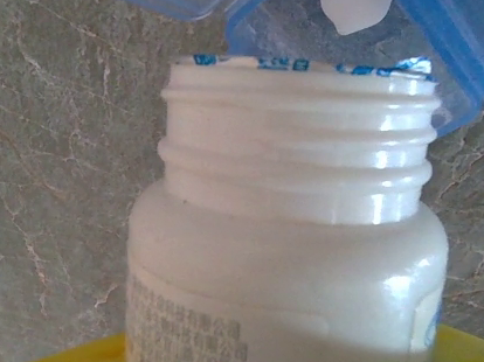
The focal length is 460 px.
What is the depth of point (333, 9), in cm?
8.7
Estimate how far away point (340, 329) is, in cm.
5.1
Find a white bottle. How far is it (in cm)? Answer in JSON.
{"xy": [288, 252], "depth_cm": 5.1}
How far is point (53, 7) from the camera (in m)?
0.103
